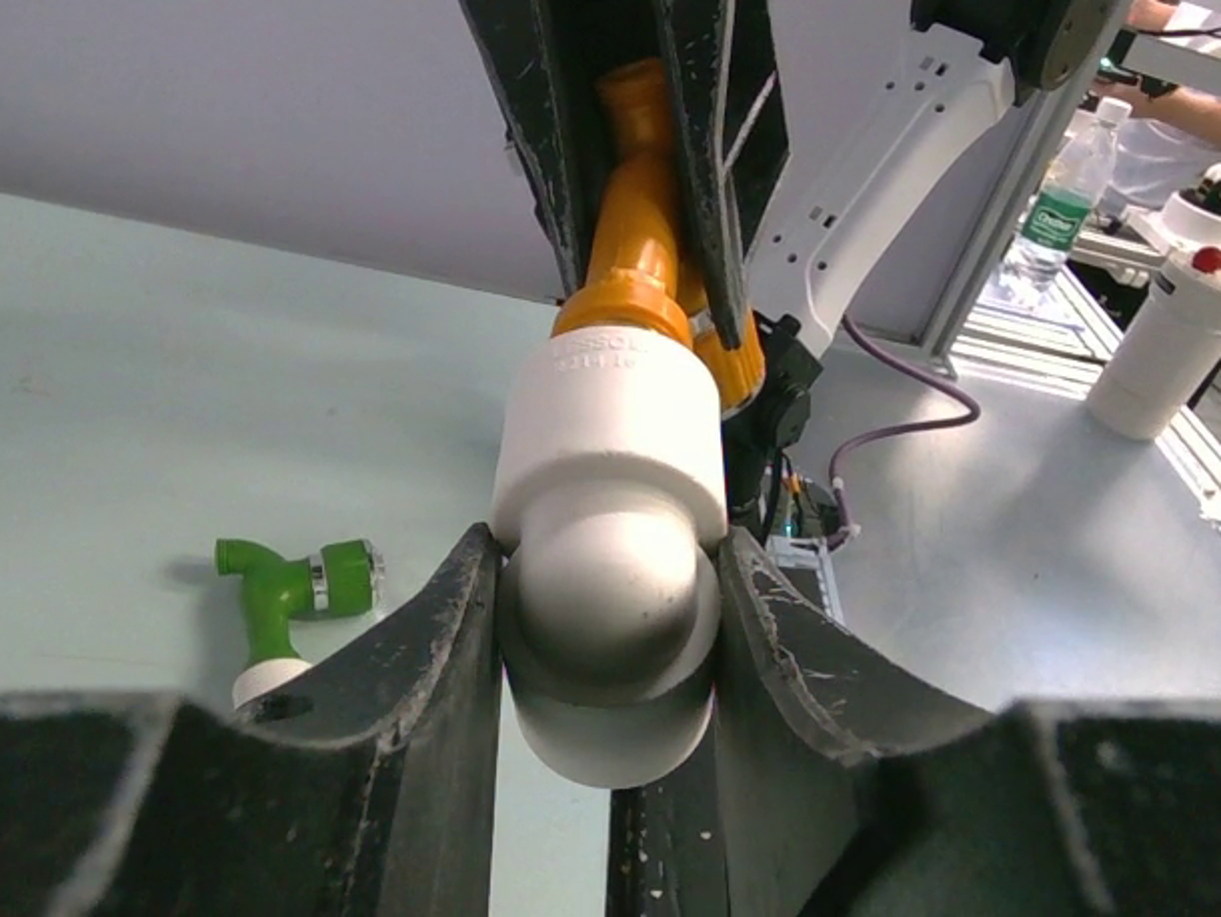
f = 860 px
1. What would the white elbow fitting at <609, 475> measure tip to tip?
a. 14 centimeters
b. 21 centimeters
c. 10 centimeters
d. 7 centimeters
d
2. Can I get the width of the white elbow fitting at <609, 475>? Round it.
3 centimeters
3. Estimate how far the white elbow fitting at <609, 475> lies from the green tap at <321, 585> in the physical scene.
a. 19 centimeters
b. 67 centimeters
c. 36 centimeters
c
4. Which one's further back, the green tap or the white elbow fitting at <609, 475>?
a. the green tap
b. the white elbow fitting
a
